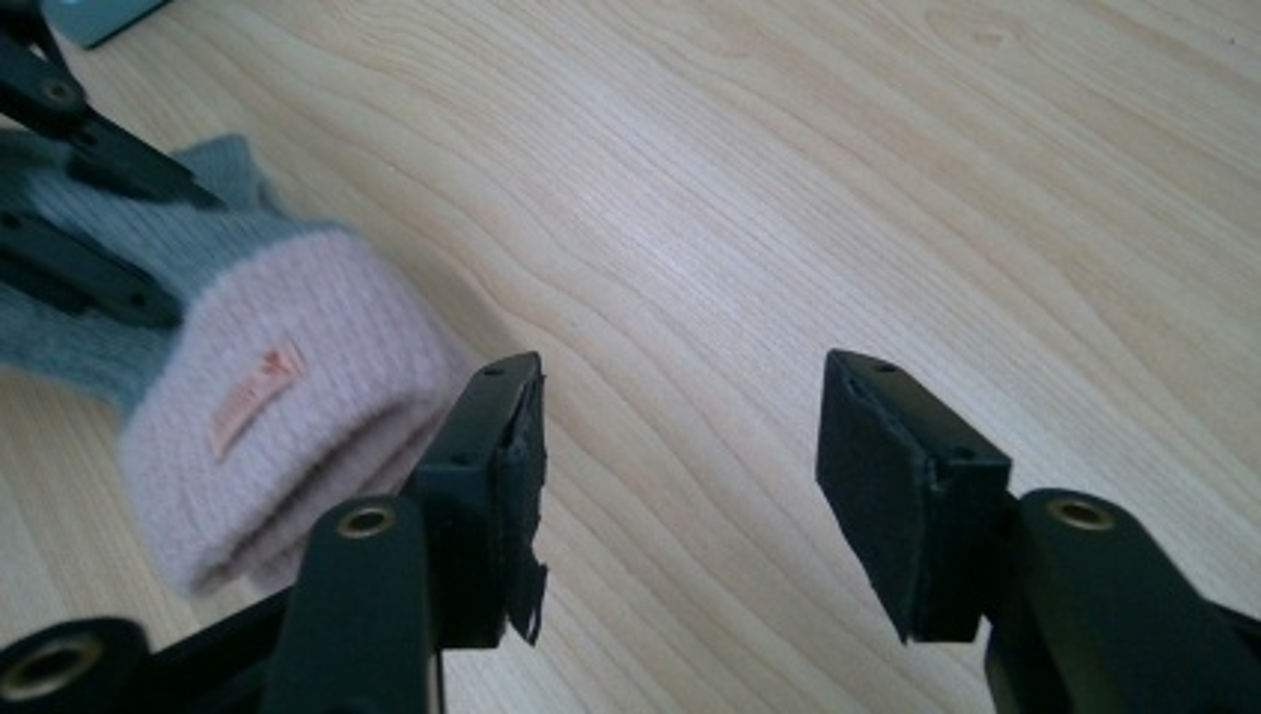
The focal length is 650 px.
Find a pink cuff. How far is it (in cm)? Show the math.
Position in the image: (286, 420)
Opposite edges: (148, 542), (405, 286)
Span in the image = sqrt((405 - 148)^2 + (542 - 286)^2) = 363 px
Physical span ≈ 8.3 cm
Distance from the camera = focal length * physical span / span in the image = 650 * 8.3 / 363 = 14.9 cm
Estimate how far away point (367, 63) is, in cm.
24.9
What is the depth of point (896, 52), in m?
0.23
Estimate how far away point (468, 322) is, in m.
0.20
